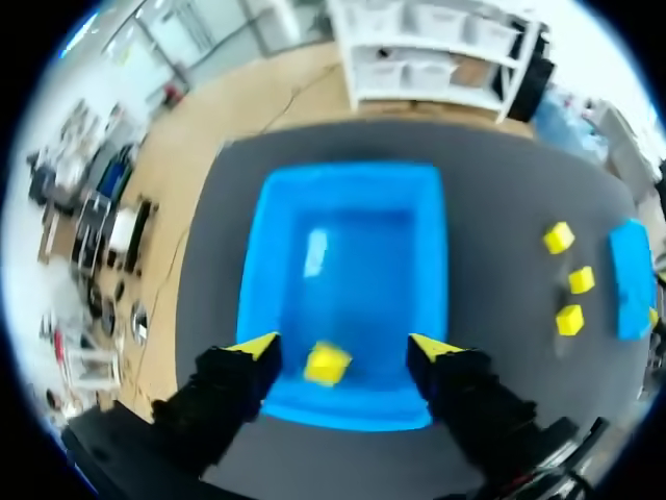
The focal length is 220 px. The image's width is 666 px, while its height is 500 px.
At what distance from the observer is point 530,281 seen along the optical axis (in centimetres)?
20.1

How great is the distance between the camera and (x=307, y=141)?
298 millimetres

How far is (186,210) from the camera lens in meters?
1.27

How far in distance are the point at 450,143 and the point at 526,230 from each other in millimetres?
167

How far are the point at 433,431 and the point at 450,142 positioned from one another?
38.4 cm

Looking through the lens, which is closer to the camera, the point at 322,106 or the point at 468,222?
the point at 468,222

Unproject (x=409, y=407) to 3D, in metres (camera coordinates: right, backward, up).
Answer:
(0.061, -0.159, -0.141)

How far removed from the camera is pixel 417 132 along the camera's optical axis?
10.96 inches

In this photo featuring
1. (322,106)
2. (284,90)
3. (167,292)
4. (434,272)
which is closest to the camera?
(434,272)

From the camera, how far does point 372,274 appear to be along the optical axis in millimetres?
235

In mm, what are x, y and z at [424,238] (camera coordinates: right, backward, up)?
(79, -204, 17)

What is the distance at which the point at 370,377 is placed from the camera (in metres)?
0.20

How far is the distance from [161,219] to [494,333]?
79.56 inches

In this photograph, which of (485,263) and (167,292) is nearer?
(485,263)

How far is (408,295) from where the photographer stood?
22.3 centimetres

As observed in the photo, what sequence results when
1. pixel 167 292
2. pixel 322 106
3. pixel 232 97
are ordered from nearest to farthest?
pixel 167 292 < pixel 322 106 < pixel 232 97

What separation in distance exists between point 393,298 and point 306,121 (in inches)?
58.08

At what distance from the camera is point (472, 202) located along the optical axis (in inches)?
9.42

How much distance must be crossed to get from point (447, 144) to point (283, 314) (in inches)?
12.62

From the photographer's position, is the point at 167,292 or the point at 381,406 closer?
the point at 381,406

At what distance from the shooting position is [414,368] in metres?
0.09

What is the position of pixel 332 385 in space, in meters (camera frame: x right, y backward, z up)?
(-0.012, -0.208, -0.142)

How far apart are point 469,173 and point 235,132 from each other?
69.24 inches
